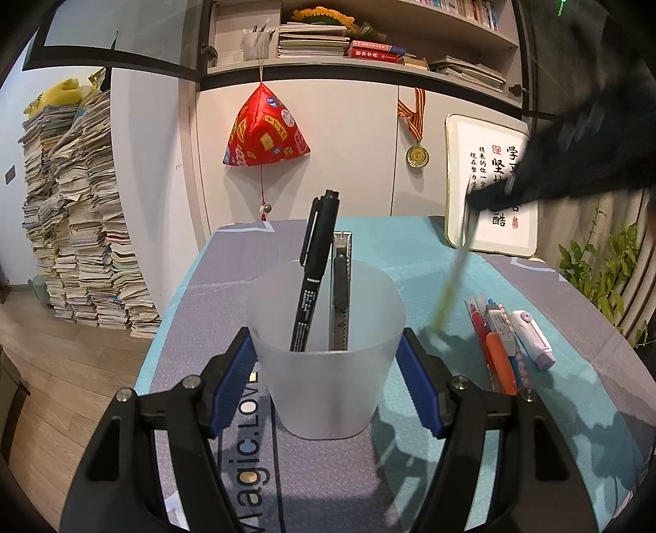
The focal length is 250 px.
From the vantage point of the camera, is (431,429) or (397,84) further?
(397,84)

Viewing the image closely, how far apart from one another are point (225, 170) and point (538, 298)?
70.1 centimetres

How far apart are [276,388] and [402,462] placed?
9.5cm

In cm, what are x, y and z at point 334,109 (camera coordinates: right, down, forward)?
(1.3, -38.7, 52.9)

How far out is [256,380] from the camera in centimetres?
17.2

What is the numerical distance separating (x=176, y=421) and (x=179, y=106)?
2.086 feet

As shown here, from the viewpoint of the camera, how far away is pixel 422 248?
1.198ft

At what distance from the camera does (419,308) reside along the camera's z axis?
24.8cm

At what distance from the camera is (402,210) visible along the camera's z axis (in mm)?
690

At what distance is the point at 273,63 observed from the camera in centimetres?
46.1

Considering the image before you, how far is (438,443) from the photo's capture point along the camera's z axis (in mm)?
124

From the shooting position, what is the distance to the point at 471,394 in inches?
2.59

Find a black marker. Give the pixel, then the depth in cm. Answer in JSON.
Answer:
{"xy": [314, 274], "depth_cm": 12.8}

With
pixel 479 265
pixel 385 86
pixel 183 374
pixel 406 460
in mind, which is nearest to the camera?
pixel 406 460

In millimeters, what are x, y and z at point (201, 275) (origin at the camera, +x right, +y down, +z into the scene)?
(-163, 10, 293)

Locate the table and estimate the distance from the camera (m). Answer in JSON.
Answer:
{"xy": [410, 245], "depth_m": 0.374}

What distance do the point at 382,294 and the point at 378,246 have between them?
249 mm

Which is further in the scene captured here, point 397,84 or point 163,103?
point 397,84

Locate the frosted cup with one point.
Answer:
(322,350)

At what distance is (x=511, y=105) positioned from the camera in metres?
0.55
